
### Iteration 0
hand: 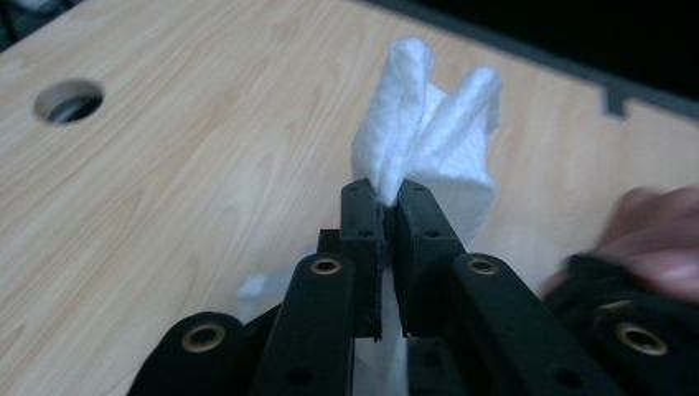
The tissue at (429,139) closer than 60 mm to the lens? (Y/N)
N


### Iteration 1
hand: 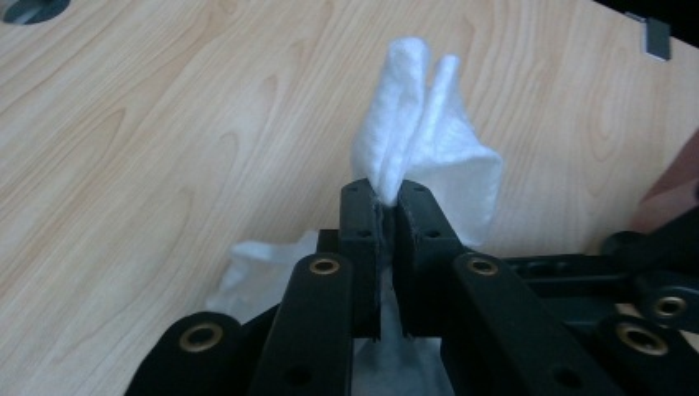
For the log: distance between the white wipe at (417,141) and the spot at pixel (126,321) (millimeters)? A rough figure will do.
158

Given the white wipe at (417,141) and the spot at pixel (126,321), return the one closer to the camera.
white wipe at (417,141)

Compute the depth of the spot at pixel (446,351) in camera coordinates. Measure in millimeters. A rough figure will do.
75

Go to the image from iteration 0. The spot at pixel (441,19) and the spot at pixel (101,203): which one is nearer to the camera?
spot at pixel (101,203)


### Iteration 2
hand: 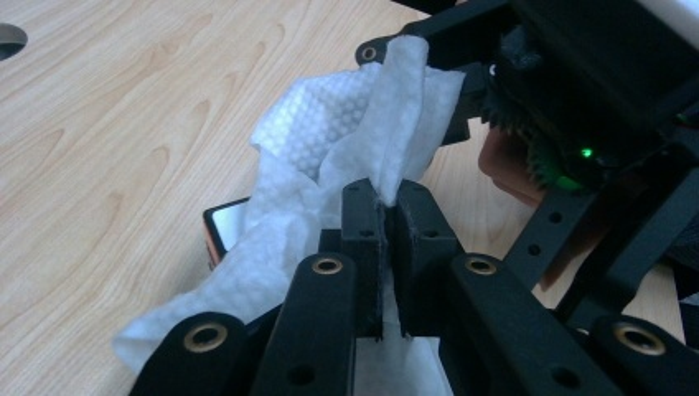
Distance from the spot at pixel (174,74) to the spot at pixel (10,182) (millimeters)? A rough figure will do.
124

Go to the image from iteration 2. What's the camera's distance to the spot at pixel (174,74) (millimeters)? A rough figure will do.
272

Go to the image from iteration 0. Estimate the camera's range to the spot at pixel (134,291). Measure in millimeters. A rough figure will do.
214


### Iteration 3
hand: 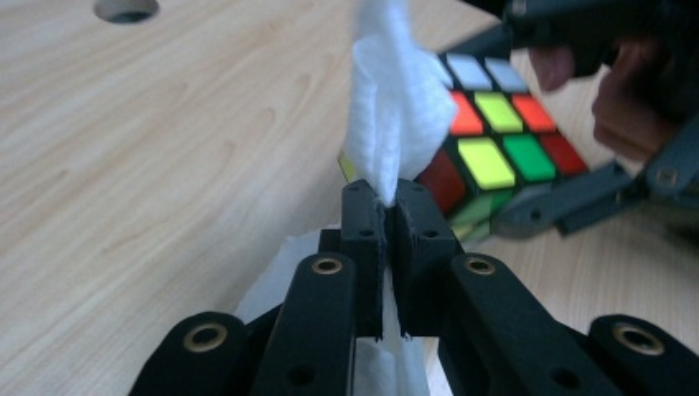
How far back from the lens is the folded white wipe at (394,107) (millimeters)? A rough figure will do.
97


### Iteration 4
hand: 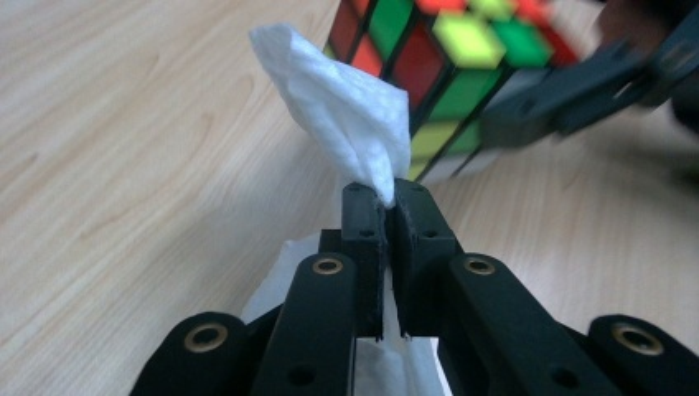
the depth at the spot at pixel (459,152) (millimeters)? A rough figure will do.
118

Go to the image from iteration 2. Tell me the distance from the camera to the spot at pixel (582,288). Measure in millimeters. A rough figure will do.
96

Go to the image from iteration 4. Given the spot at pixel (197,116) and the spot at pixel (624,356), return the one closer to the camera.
spot at pixel (624,356)


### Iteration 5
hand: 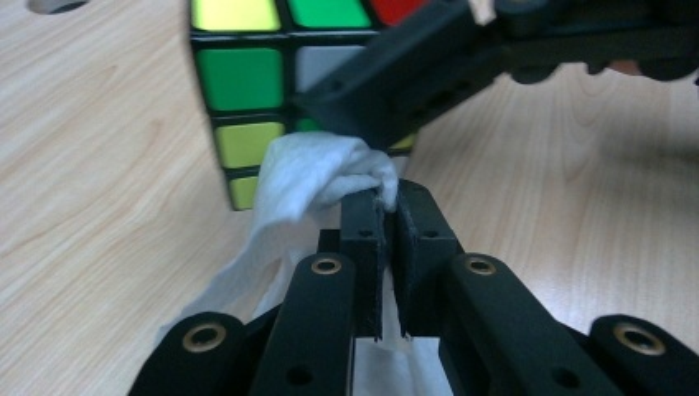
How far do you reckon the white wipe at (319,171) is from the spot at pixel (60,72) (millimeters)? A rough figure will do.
255

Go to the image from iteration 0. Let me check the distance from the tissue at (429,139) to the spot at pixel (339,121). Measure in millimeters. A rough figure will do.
178

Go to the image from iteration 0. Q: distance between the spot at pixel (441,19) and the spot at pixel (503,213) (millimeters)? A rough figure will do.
239

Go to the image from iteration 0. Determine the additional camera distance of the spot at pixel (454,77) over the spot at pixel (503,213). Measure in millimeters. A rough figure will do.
71

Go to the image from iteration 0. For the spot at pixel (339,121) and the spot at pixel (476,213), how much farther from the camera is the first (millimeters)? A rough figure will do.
145

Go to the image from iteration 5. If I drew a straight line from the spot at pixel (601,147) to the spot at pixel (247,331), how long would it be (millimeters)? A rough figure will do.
220

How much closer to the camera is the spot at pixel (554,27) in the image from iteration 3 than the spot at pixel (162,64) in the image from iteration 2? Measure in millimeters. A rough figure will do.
143

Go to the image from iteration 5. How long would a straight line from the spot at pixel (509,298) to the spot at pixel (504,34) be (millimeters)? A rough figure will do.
47

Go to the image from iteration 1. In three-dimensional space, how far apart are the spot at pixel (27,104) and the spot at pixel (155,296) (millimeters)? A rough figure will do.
138

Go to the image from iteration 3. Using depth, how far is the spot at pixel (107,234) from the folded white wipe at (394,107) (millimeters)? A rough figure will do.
176

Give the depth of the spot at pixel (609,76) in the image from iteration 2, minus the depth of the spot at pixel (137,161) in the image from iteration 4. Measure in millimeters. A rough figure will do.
-126

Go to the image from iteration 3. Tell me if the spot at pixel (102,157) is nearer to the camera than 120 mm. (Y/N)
N

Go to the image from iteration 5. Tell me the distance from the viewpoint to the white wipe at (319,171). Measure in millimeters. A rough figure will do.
73

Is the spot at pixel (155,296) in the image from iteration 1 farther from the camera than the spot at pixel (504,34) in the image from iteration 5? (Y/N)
Y

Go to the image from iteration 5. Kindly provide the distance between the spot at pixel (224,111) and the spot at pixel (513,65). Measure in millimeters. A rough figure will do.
59

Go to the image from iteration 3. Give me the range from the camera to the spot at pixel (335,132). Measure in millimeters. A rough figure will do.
259

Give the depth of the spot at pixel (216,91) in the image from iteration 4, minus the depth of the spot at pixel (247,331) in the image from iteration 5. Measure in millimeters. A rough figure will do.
173

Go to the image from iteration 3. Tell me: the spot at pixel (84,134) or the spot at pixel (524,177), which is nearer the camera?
spot at pixel (524,177)

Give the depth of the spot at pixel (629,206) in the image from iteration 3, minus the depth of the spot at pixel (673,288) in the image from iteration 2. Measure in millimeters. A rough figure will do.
-124

